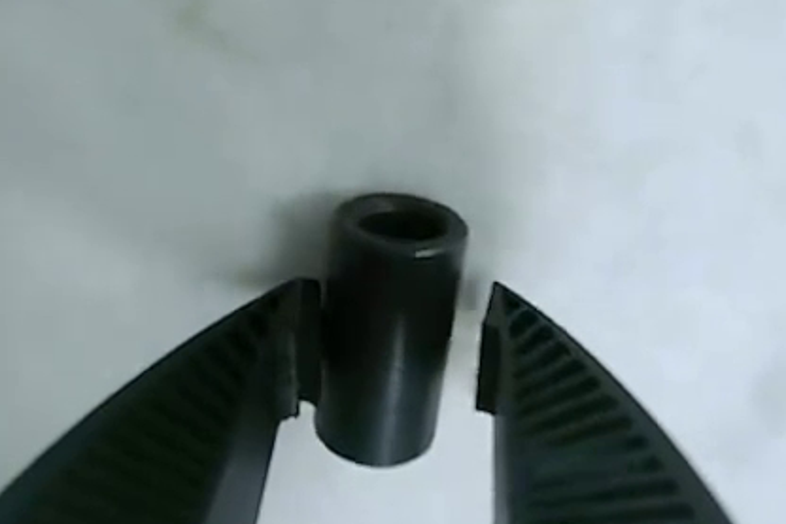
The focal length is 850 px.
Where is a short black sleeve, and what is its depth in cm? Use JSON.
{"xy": [392, 284], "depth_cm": 12.4}
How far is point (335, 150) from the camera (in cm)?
13.9
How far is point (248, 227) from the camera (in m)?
0.145
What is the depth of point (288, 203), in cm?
14.3
